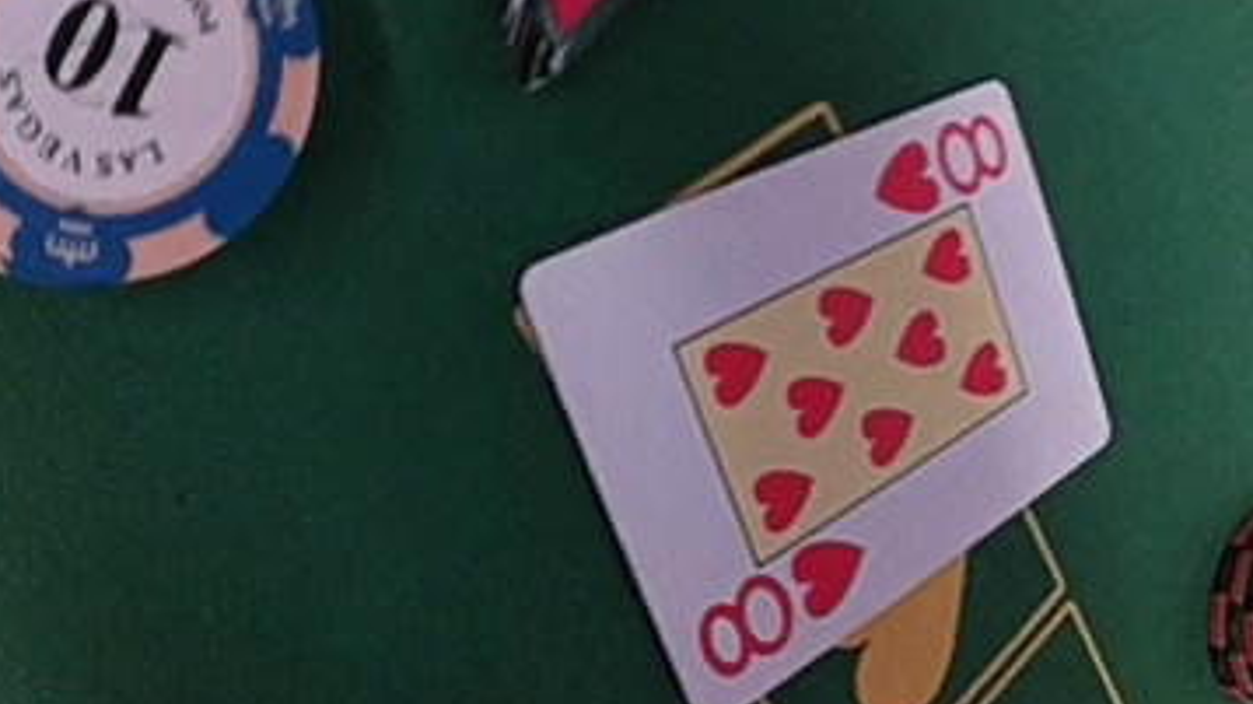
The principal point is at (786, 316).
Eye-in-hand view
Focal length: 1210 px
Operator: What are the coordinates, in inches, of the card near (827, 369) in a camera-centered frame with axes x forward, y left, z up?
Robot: (6.4, -0.2, -0.3)
